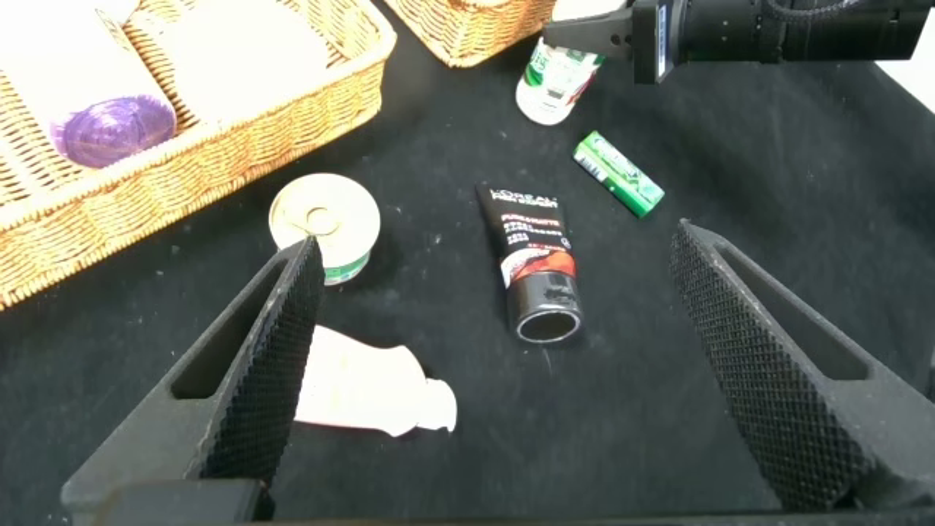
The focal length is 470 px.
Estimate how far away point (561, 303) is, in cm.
29.4
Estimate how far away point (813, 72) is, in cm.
56.8
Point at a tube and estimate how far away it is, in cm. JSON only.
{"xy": [523, 216], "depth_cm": 34.3}
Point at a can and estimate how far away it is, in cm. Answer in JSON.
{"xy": [323, 206], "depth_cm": 29.2}
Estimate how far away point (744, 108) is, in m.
0.505
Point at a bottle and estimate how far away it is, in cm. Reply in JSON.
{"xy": [368, 389], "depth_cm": 26.1}
